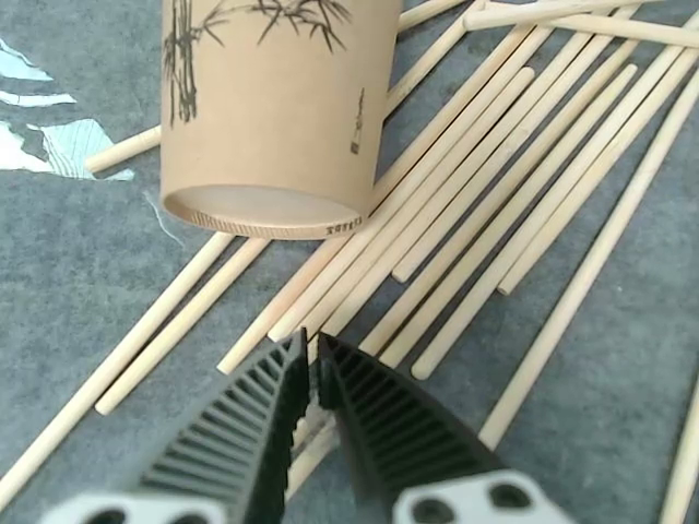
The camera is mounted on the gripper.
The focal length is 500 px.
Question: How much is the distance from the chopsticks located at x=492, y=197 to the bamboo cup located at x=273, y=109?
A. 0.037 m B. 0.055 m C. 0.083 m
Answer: C

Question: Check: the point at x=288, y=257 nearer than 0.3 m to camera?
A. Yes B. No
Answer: A

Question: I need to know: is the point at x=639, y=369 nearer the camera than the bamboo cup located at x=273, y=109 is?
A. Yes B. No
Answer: B

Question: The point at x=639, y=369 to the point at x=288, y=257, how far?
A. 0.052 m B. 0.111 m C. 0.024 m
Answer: B

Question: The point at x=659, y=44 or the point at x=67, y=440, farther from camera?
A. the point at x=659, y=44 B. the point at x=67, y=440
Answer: A

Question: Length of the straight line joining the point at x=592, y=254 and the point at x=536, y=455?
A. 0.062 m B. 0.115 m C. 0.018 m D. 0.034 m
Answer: A

